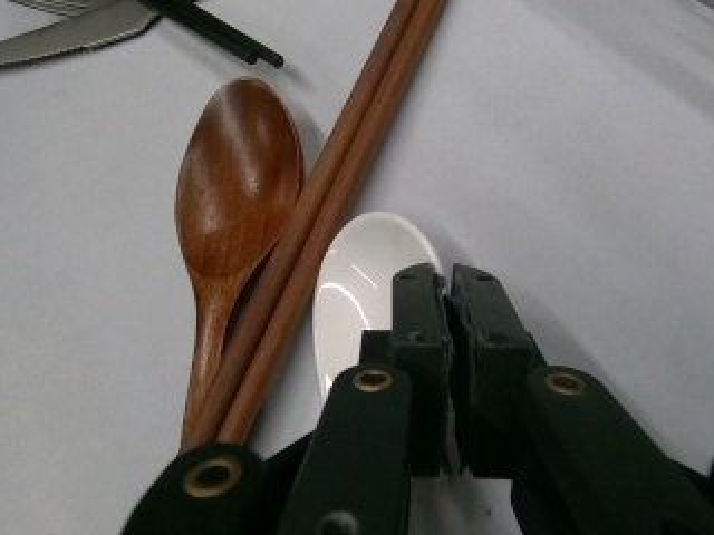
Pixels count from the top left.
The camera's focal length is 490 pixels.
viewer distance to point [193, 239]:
0.140 meters
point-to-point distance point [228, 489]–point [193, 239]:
0.096 meters
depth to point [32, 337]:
0.158 meters
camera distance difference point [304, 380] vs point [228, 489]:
0.058 meters
